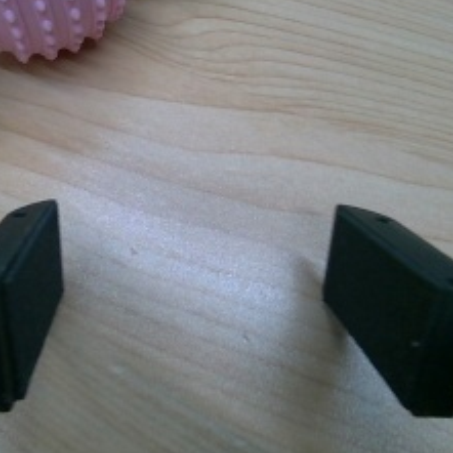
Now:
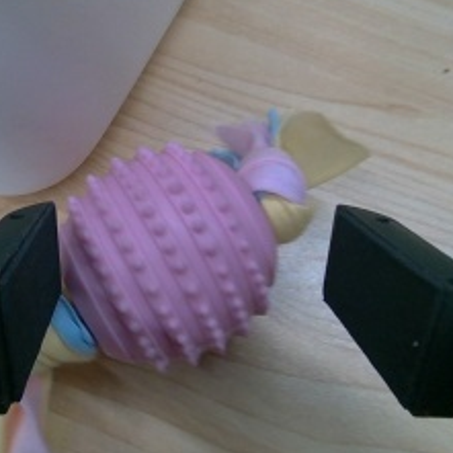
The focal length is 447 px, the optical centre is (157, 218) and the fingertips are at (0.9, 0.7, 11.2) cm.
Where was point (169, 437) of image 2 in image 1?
[29, 147]
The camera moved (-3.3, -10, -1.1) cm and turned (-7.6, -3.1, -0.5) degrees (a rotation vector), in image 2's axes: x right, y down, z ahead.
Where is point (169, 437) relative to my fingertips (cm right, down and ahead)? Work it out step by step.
In image 1: (29, 147)
Lens distortion: small
Corrected for the turn = (29, 147) rotated by (7.6, 3.1, 0.5) degrees = (52, 85)
Parallax in y = 85 - 437 = -352 px
Pixels from centre = 85 - 218 = -133 px
Depth = (focal length * move down - pixels from centre * move ahead) / parallax = (447 * (-10) - (-133) * (-1.1)) / (-352) = (-4470 - 146.3) / (-352) = -4616.3 / (-352) = 13.1 cm
Right of the camera = (x - centre x) * depth / focal length = (169 - 157) * 13.1 / 447 = 0.4 cm
Down from the camera = (y - centre y) * depth / focal length = (437 - 218) * 13.1 / 447 = 6.4 cm
Offset = (right, down, depth) - fingertips = (0.4, 6.4, 13.1) - (0.9, 0.7, 11.2) = (-0.5, 5.7, 1.9) cm
Is that point where the fingertips would close? no
